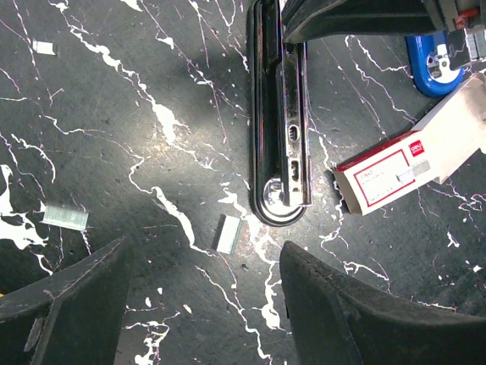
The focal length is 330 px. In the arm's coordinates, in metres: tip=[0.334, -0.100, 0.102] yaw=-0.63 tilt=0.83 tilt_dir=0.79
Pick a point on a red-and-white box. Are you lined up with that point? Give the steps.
Red-and-white box: at (422, 156)
Spot straight below the gripper: (186, 225)
Offset right in the picture ≈ 0.171 m
Offset up in the picture ≈ 0.051 m
Picture right, in the arm's axes = (cos(yaw), sin(yaw)) = (cos(-0.63), sin(-0.63)) = (0.808, -0.589)
Picture up, in the arm's axes = (-sin(yaw), cos(yaw)) = (0.589, 0.808)
Move = offset right · picture right + offset up · picture up = 0.171 · (0.808, -0.589) + 0.051 · (0.589, 0.808) = (0.168, -0.060) m
New position = tip + move = (0.334, -0.100) + (0.168, -0.060) = (0.502, -0.160) m
Length of the move = √(0.168² + (-0.060)²) = 0.178 m
Lined up (within 0.02 m)? 0.178 ≥ 0.02, so no
